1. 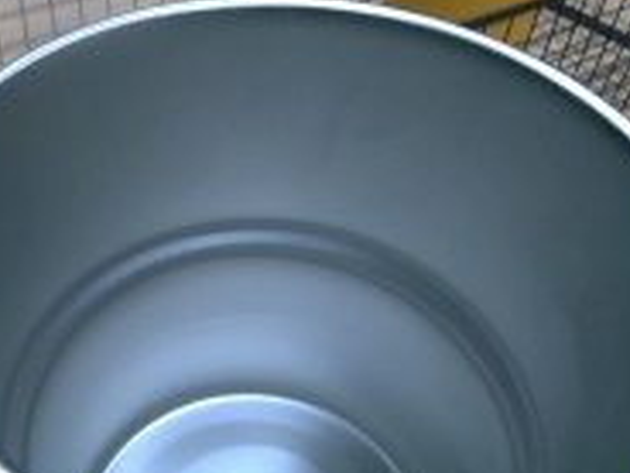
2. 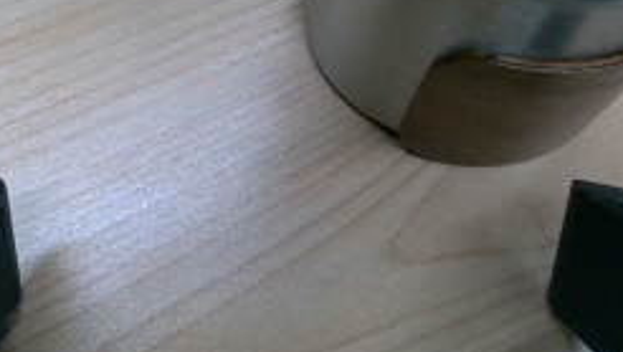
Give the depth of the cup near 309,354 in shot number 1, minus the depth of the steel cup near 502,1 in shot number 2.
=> 3.5 centimeters
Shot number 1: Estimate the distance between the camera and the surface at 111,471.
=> 10.6 centimeters
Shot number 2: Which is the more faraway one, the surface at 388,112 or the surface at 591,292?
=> the surface at 388,112
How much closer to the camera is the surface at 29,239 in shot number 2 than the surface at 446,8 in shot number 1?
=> 21.4 centimeters
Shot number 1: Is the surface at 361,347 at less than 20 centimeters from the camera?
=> yes
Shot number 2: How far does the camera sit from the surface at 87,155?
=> 10.4 centimeters
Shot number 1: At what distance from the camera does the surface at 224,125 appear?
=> 9.4 centimeters
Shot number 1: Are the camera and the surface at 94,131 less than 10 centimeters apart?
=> yes
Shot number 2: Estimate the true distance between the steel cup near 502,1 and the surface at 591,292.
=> 4.4 centimeters
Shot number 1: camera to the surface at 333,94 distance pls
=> 9.4 centimeters
